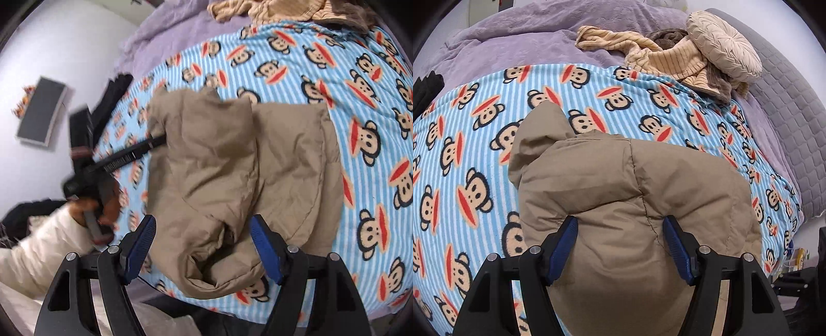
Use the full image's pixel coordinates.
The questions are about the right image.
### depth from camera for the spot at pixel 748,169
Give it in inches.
13.7 inches

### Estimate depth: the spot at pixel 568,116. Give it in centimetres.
27.9 centimetres

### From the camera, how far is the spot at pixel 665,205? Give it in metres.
0.122 metres

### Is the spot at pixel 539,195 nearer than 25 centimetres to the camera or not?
yes

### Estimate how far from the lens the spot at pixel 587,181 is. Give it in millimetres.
114 millimetres

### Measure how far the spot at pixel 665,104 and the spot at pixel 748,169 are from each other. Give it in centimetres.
29.6 centimetres

